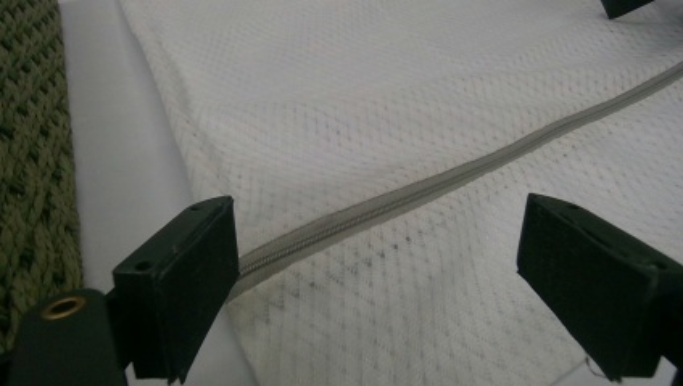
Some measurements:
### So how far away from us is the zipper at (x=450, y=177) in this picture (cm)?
17.7 centimetres

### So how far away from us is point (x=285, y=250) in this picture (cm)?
15.3 centimetres

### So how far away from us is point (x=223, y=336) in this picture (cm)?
13.1 centimetres

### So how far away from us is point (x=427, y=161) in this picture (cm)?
18.3 centimetres

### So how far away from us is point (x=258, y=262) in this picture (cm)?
14.8 centimetres

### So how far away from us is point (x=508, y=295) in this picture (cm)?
13.9 centimetres

